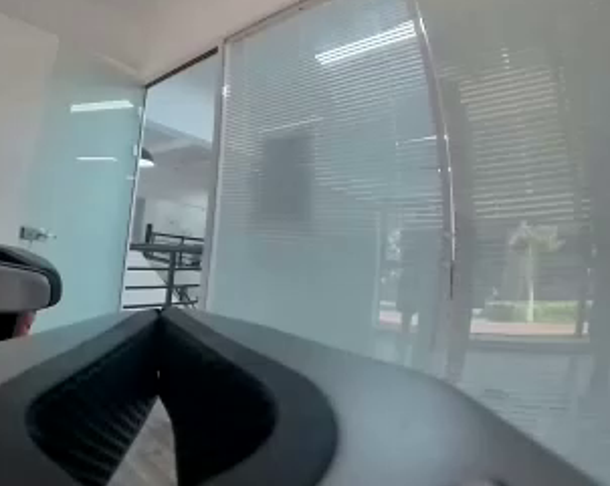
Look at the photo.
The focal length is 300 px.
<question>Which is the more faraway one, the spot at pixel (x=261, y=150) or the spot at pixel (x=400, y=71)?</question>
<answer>The spot at pixel (x=261, y=150).</answer>
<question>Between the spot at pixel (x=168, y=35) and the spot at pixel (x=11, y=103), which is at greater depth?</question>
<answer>The spot at pixel (x=168, y=35).</answer>
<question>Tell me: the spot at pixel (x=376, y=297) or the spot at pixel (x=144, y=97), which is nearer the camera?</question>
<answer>The spot at pixel (x=376, y=297).</answer>
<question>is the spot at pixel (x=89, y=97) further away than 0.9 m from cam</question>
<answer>Yes.</answer>
